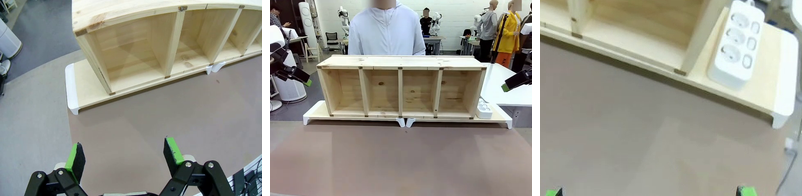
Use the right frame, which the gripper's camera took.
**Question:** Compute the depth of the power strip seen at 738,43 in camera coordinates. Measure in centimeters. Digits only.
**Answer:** 54.1

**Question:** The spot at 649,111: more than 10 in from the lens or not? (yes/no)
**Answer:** yes

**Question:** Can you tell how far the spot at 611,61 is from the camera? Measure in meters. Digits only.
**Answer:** 0.576

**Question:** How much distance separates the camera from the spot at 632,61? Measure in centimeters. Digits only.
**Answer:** 54.0

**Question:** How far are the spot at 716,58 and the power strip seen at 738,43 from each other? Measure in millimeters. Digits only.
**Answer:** 58

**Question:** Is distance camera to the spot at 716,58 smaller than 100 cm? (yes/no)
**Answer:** yes

